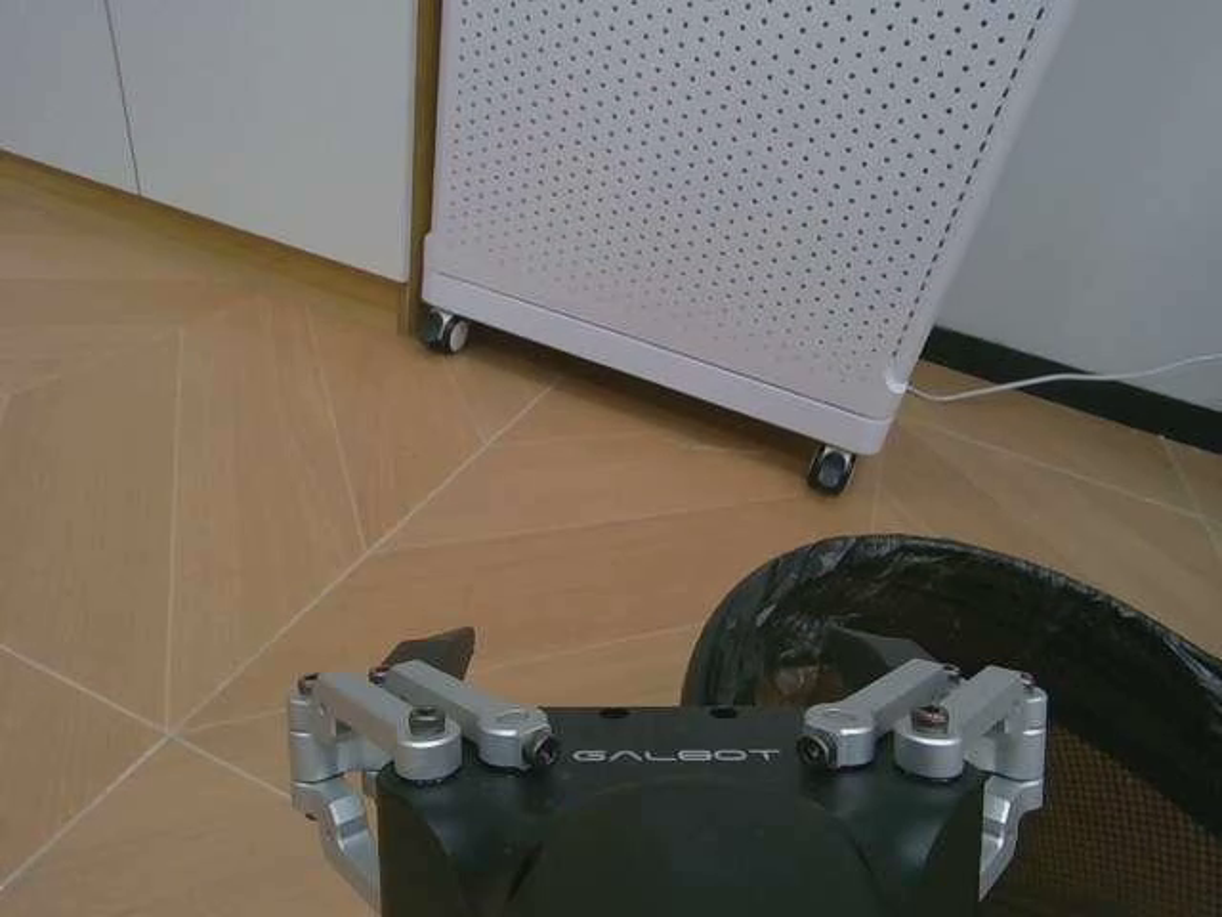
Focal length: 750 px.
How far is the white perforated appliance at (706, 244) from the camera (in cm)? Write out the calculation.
Physical size ≈ 56.2 cm
Edge pixels: (426, 244), (963, 244)
Size in the image = 963 − 426 = 537 px
Depth = focal length × physical size / size in the image = 750 × 56.2 / 537 = 78.5 cm
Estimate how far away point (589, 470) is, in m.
0.776
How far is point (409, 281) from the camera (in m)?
0.883
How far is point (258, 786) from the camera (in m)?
0.439
